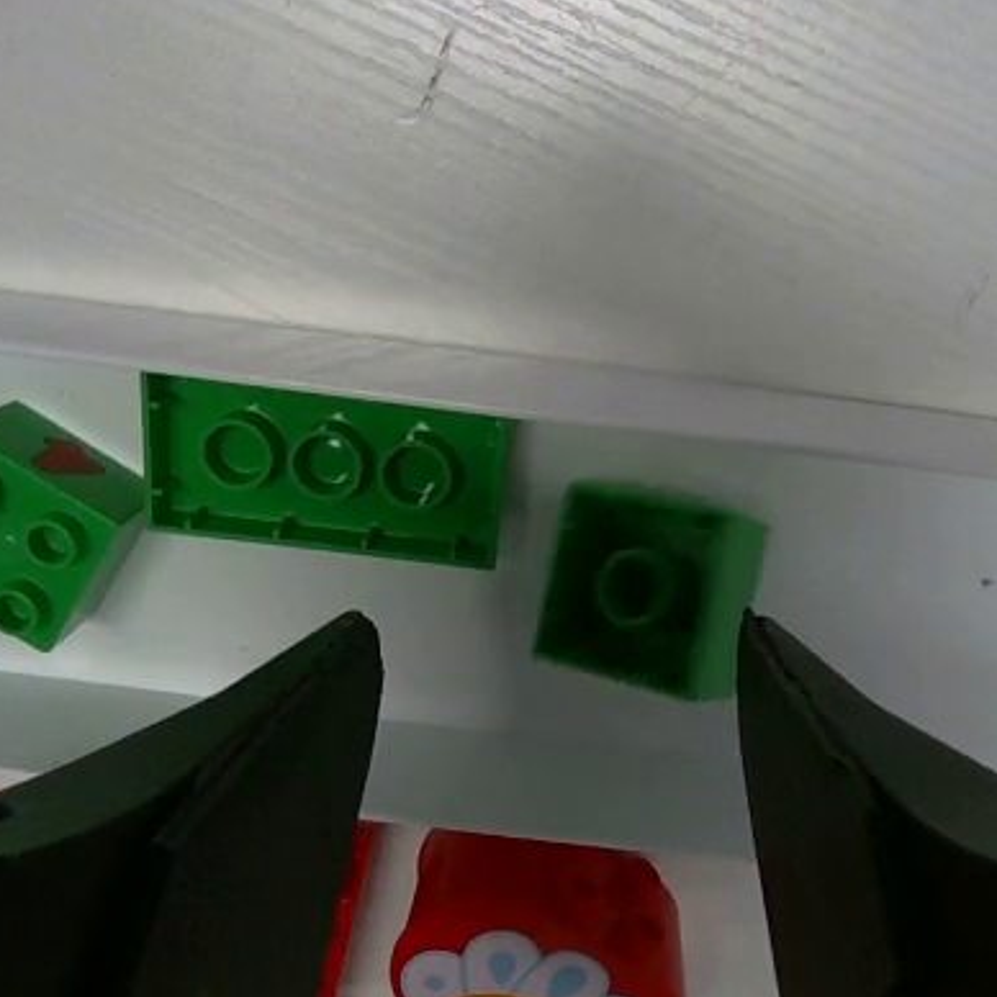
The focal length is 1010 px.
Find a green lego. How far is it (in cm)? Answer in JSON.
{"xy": [253, 463], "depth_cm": 18.2}
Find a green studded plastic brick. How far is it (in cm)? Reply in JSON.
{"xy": [653, 584], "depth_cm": 17.5}
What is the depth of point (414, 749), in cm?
20.3
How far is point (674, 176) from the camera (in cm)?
17.4
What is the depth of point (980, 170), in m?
0.173
